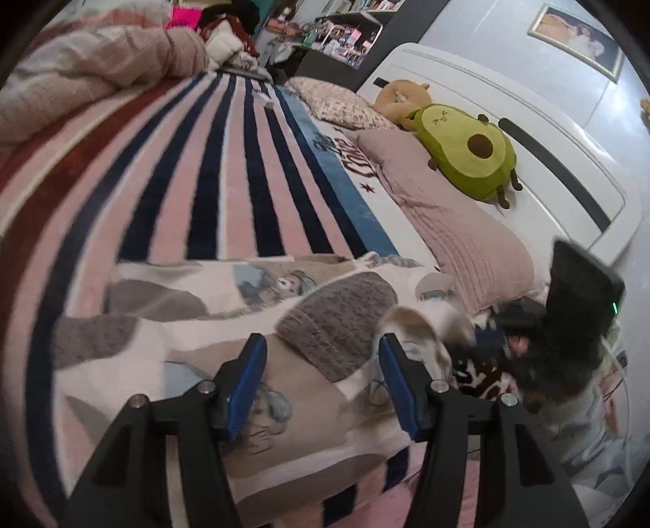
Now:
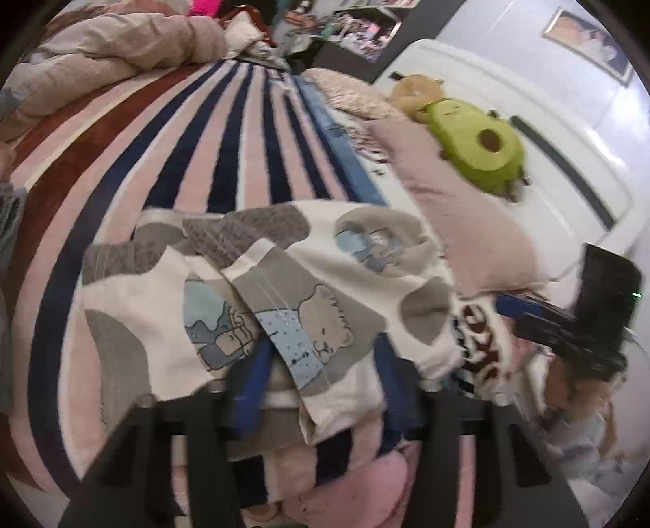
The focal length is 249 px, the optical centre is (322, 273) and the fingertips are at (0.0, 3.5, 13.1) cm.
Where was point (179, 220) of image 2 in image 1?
[154, 274]
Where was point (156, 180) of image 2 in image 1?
[130, 218]
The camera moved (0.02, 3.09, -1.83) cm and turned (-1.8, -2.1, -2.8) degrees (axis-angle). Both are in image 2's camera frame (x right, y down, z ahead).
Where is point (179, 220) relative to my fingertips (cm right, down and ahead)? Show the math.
Match in image 1: (154, 274)
Lens distortion: too large to triangulate
Depth by eye ≈ 16.8 cm
Right of the camera ≈ -11.2 cm
Down from the camera ≈ -4.1 cm
Offset = (right, down, depth) - fingertips = (-11.2, -4.1, 16.8) - (0.0, 3.5, 13.1) = (-11.2, -7.6, 3.7) cm
Between the fingers? no
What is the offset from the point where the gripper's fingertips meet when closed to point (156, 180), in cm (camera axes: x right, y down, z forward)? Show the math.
Match in image 1: (130, 218)
Lens distortion: too large to triangulate
Depth by eye ≈ 21.1 cm
Right of the camera ≈ -18.0 cm
Down from the camera ≈ -10.0 cm
Offset = (right, down, depth) - fingertips = (-18.0, -10.0, 21.1) - (0.0, 3.5, 13.1) = (-18.0, -13.5, 8.0) cm
Between the fingers? no
